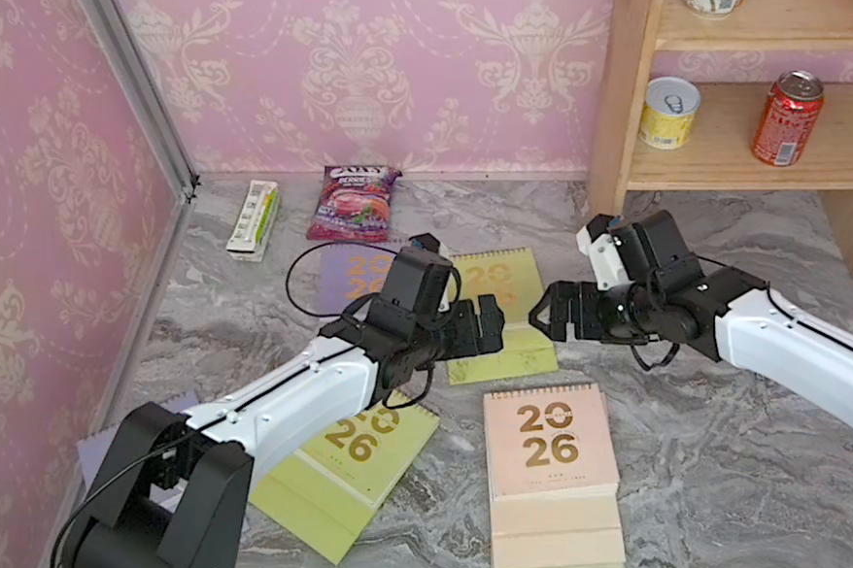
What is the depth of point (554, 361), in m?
1.000
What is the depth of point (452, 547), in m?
0.851
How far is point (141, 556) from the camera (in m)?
0.455
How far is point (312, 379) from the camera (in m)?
0.578
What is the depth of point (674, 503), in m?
0.882
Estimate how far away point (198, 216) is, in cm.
118.2
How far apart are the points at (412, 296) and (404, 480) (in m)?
0.318
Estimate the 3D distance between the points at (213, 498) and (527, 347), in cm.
61.4
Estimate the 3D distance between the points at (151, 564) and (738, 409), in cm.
74.6
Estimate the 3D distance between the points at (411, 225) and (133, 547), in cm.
75.0
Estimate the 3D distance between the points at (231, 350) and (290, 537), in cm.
28.8
